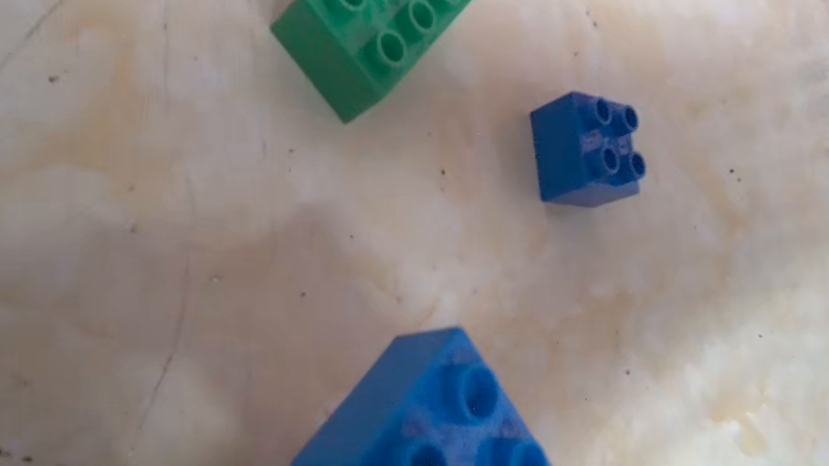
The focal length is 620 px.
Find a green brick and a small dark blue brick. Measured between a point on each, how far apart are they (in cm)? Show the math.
Green brick: pixel (378, 2), depth ≈ 16.3 cm
Small dark blue brick: pixel (586, 149), depth ≈ 20.7 cm
Gap across the image ≈ 7.6 cm
Depth gap = 20.7 - 16.3 = 4.4 cm
Total distance = √(gap across the image² + depth gap²) = √(7.6² + 4.4²) = 8.8 cm
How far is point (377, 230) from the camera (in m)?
0.172
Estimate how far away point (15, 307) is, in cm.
11.8
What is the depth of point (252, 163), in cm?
15.3
